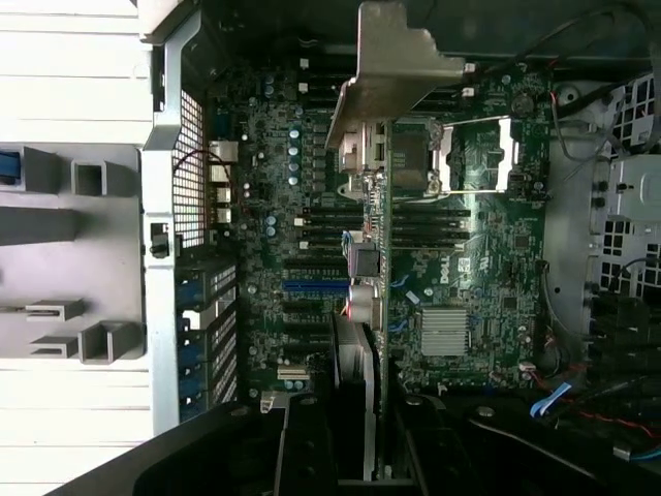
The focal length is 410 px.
Q1. How much distance separates the camera from the spot at pixel <251, 118>? [meters]
A1. 0.366 m.

Q2. Say the depth of the spot at pixel <41, 250>. [meters]
A2. 0.387 m.

Q3. How much distance separates the camera from the spot at pixel <504, 259>? [meters]
A3. 0.380 m.

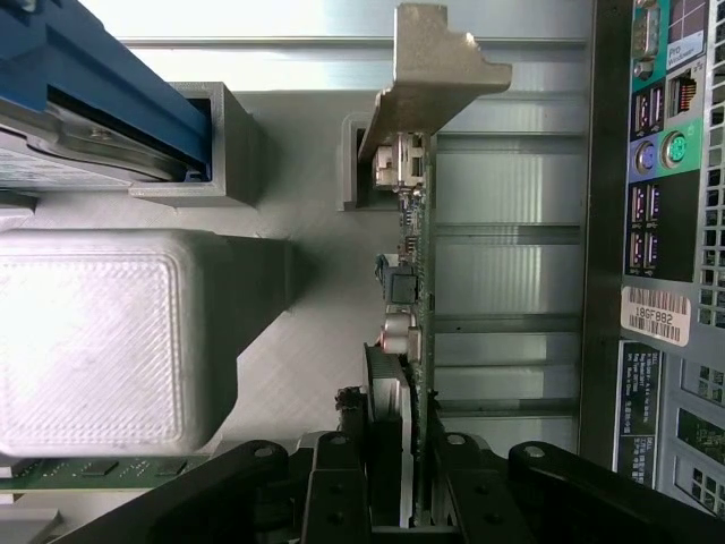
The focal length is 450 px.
Q4. How much distance separates the camera from the spot at pixel <454, 62>? [meters]
A4. 0.070 m.

Q5. Say the depth of the gpu at <410, 285>. [meters]
A5. 0.128 m.

Q6. How much distance separates the camera from the spot at pixel <557, 116>? [meters]
A6. 0.191 m.

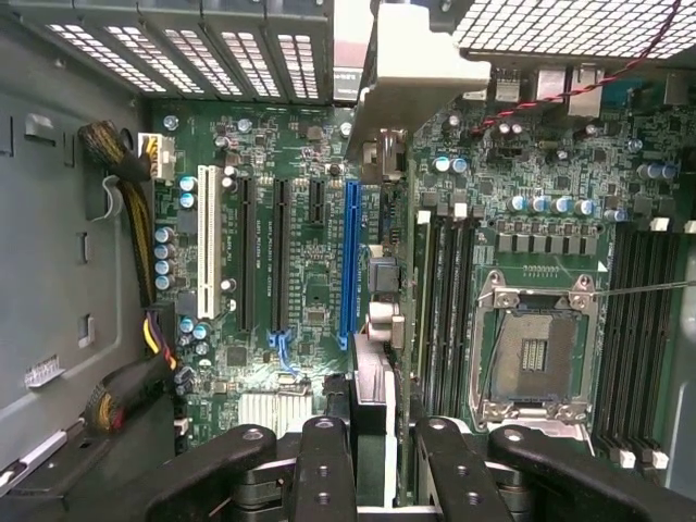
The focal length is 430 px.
Q7. How much distance separates the camera from the gpu at <373, 376>? [meters]
A7. 0.127 m.

Q8. Say the depth of the spot at pixel <561, 318>. [meters]
A8. 0.260 m.

Q9. How much distance separates the camera from the spot at pixel <662, 200>? [meters]
A9. 0.252 m.

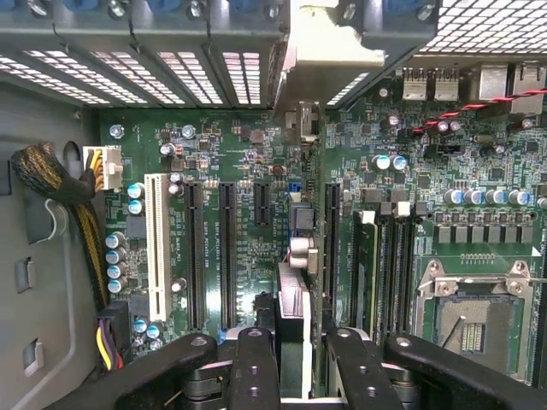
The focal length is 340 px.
Q10. How much distance separates the camera from the motherboard at <214, 146>? [meters]
A10. 0.199 m.

Q11. Say the depth of the spot at pixel <29, 84>. [meters]
A11. 0.132 m.

Q12. How much distance separates the camera from the spot at pixel <389, 178>? [meters]
A12. 0.203 m.

